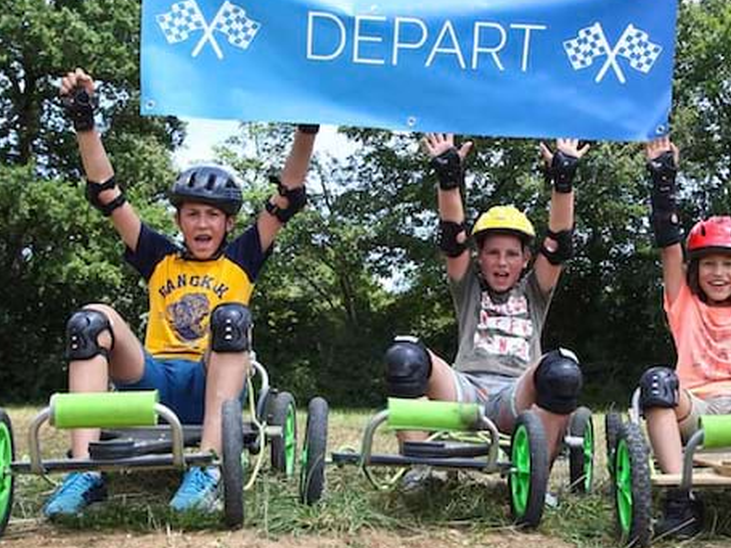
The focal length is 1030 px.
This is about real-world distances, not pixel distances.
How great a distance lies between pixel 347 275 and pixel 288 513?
18.0 metres

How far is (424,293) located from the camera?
21.2 m

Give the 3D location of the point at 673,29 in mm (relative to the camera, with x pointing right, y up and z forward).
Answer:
(1486, 1176, 4876)

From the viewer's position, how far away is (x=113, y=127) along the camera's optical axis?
64.8 feet

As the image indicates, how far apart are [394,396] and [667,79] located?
204 cm

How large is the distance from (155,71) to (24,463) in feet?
6.16

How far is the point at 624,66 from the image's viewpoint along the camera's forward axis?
4.82 meters

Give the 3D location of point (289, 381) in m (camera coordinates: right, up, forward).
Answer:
(-1.44, -2.05, 19.98)

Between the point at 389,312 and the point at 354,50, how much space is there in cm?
1731

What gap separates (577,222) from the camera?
2071 cm

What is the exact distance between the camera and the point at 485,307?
4736 mm

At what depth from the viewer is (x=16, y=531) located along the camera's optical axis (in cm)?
379

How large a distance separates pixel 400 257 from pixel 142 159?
5582mm

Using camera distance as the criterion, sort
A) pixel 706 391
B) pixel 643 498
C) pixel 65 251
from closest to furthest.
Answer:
1. pixel 643 498
2. pixel 706 391
3. pixel 65 251

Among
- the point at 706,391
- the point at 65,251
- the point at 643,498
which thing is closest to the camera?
the point at 643,498

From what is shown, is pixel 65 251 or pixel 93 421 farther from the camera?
pixel 65 251

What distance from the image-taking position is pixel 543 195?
64.4 ft

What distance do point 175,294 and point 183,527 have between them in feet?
3.85

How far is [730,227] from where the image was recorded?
4.59 meters

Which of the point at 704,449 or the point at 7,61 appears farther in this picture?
the point at 7,61

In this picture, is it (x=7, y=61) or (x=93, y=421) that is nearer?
(x=93, y=421)

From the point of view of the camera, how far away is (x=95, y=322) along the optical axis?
3.96 metres

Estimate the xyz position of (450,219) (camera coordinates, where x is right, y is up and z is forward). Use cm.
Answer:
(38, 24, 462)
